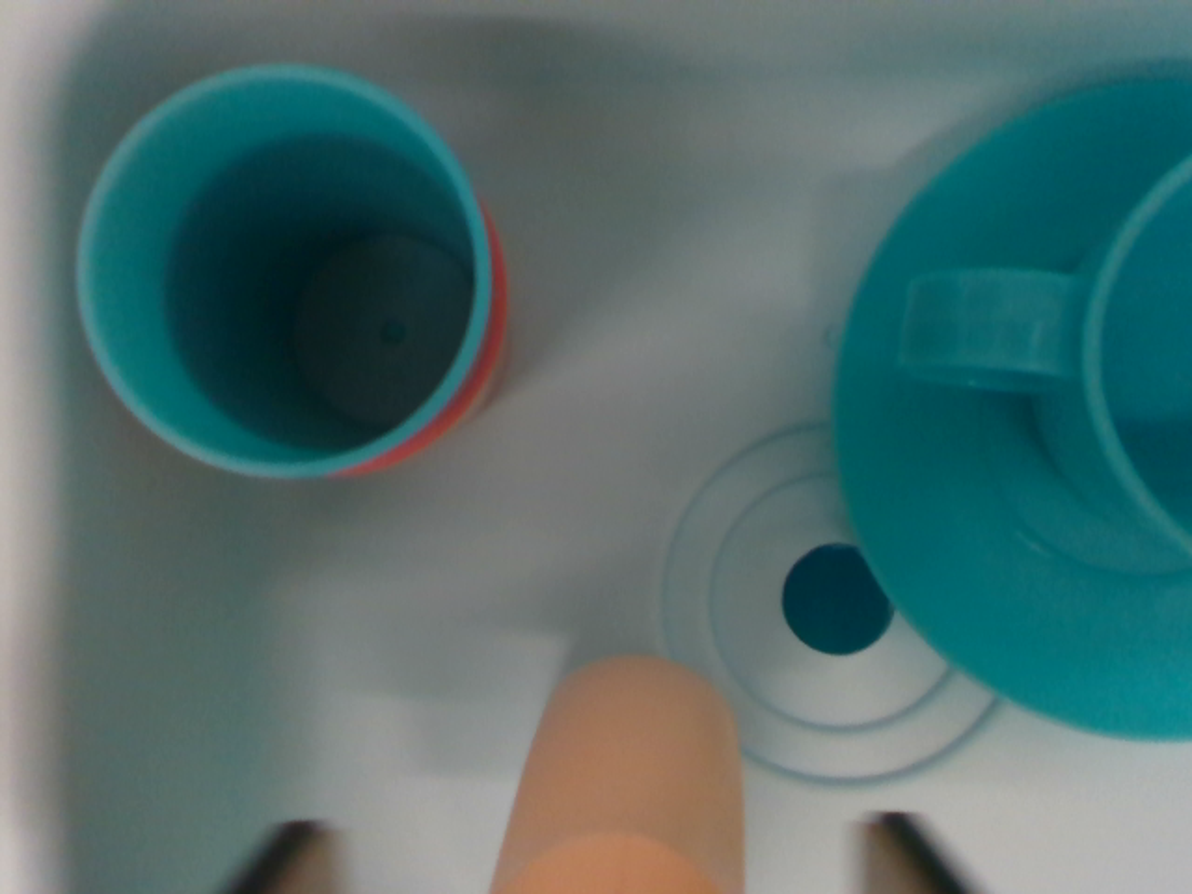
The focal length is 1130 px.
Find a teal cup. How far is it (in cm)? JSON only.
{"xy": [289, 270], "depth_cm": 15.9}
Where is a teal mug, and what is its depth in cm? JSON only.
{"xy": [1137, 354], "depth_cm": 17.8}
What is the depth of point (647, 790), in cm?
12.4
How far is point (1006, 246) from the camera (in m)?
0.173
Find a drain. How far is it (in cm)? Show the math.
Location: (837, 598)
Opposite edges: (804, 556), (861, 650)
Size in the image = sqrt((861 - 804)^2 + (650 - 556)^2) = 110 px
Actual size: about 1.8 cm
Distance = focal length * actual size / size in the image = 1130 * 1.8 / 110 = 18.5 cm
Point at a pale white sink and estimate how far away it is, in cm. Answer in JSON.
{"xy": [615, 243], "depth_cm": 18.2}
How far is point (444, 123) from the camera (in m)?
0.178
